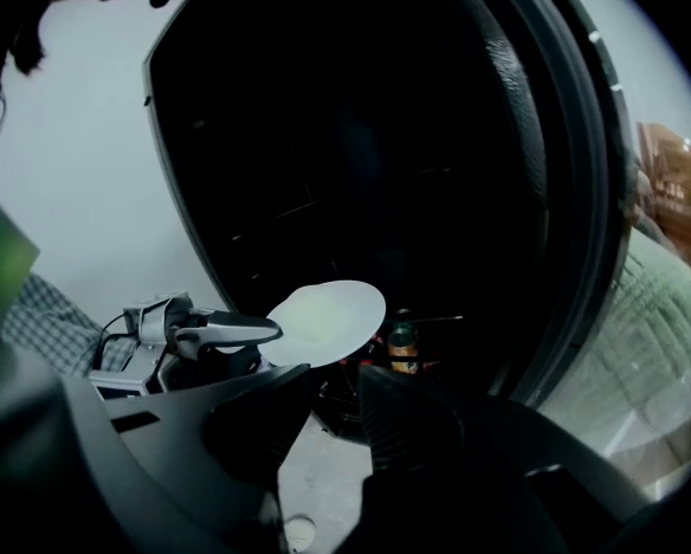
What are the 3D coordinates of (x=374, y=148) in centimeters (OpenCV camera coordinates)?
(6.3, -26.6, 32.8)

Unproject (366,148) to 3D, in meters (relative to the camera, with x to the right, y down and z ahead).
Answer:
(0.046, -0.270, 0.334)

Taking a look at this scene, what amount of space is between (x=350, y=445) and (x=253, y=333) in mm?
559

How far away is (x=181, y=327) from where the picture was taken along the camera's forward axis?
140 mm

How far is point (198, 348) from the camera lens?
0.137 metres

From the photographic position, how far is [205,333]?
0.140 m

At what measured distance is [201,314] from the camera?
0.516ft

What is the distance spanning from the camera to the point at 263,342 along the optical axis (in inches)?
6.66

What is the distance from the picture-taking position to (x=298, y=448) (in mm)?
459

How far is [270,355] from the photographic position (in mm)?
155

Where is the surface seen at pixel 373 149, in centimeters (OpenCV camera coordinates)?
(6.0, -26.4, 33.0)

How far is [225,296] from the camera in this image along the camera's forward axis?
0.784 feet

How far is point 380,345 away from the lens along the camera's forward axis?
16.91 inches
